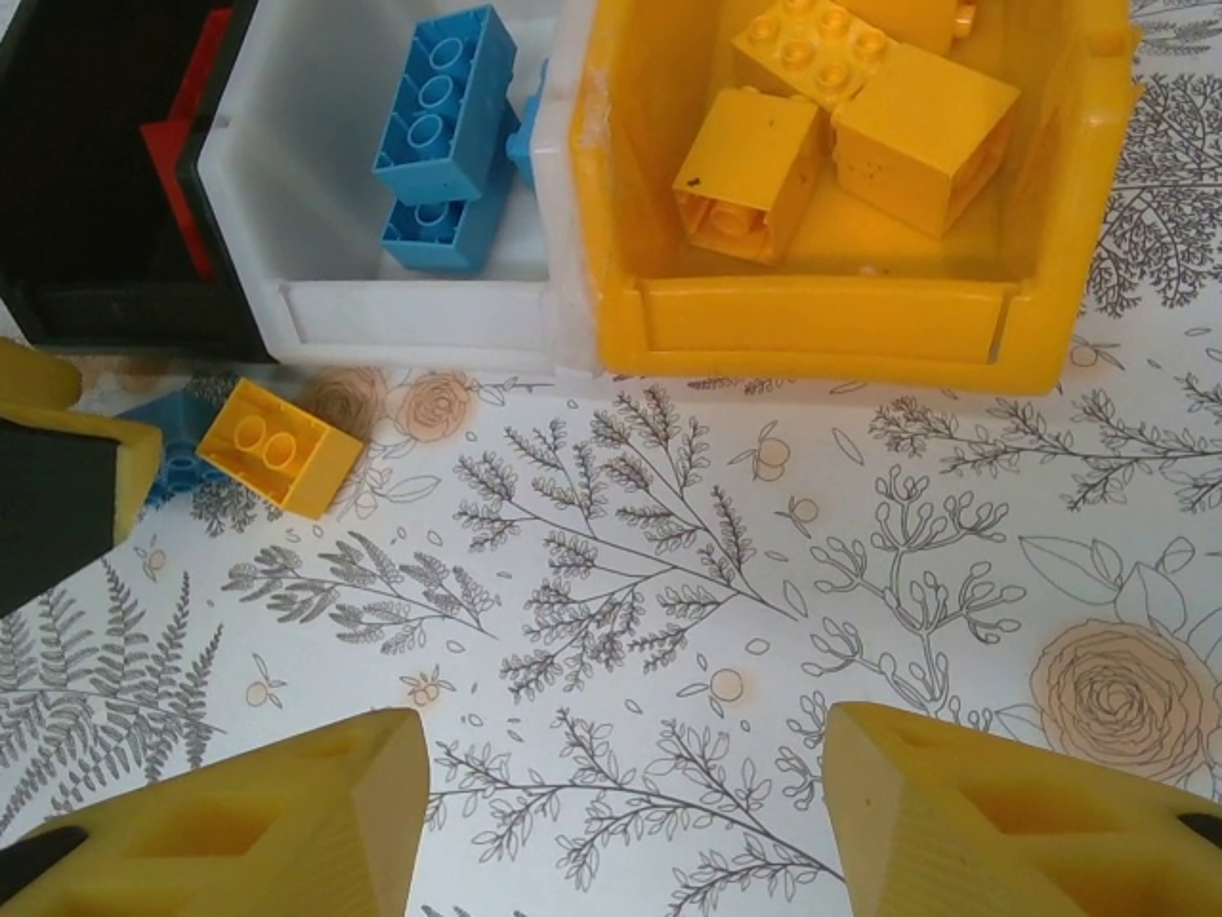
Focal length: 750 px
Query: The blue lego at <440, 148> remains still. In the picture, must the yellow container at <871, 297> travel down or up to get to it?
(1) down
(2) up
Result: (2)
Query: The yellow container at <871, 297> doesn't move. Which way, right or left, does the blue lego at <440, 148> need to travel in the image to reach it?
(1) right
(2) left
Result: (1)
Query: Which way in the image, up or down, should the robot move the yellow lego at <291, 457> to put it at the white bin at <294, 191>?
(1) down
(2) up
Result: (2)
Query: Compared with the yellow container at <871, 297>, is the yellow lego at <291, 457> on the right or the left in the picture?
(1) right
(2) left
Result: (2)
